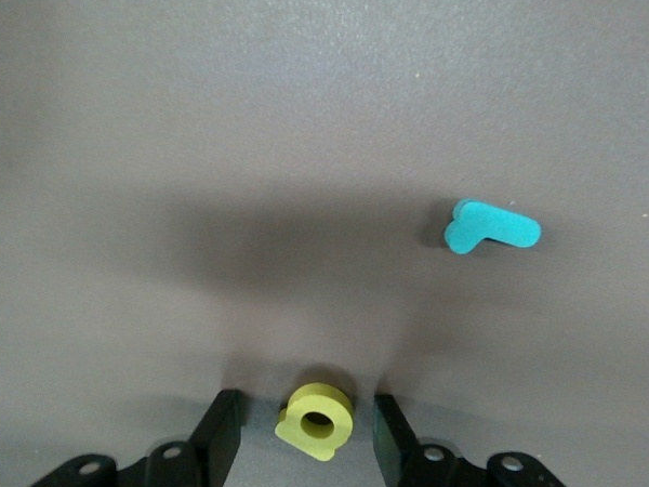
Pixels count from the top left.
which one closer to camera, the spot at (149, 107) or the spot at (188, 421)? the spot at (149, 107)
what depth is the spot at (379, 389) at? 14.4 centimetres
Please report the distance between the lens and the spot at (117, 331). 14.5 centimetres
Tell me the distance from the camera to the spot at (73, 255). 13.9 centimetres
